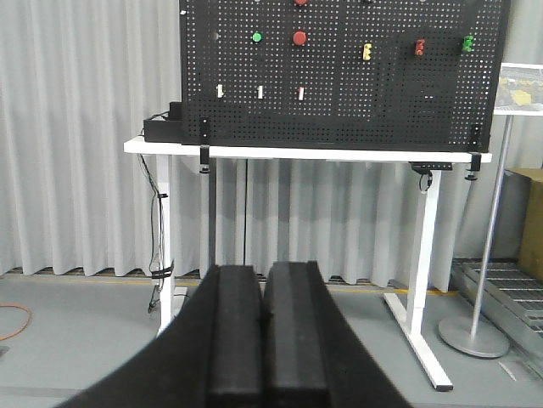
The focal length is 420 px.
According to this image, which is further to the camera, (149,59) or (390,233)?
(390,233)

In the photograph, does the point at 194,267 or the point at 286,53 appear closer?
the point at 286,53

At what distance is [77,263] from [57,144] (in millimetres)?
647

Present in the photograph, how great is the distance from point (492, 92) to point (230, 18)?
839 mm

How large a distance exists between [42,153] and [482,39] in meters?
1.925

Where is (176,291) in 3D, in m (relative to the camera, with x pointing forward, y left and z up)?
(2.080, 0.432, -0.523)

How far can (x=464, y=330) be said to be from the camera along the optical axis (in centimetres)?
184.1

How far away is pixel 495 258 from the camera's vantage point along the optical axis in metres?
2.354

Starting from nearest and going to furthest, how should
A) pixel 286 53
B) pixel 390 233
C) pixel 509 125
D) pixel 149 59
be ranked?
pixel 286 53 < pixel 509 125 < pixel 149 59 < pixel 390 233

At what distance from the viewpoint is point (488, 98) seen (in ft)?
4.342

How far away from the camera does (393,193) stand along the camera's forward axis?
2111 millimetres

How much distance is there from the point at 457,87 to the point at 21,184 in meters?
1.973

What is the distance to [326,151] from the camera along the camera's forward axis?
1.331 metres

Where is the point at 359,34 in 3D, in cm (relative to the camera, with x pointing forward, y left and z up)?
(126.8, -28.8, 45.5)

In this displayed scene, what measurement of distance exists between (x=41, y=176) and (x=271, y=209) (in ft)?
3.848

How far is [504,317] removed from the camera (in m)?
1.818

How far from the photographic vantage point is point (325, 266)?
218.2 centimetres

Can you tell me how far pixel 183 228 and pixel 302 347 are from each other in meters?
2.152

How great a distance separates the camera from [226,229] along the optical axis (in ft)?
7.053

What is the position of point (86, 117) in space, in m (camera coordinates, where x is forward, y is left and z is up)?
(2.059, 0.862, 0.334)

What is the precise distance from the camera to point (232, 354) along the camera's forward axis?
0.081 m

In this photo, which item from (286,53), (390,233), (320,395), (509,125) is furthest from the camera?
(390,233)
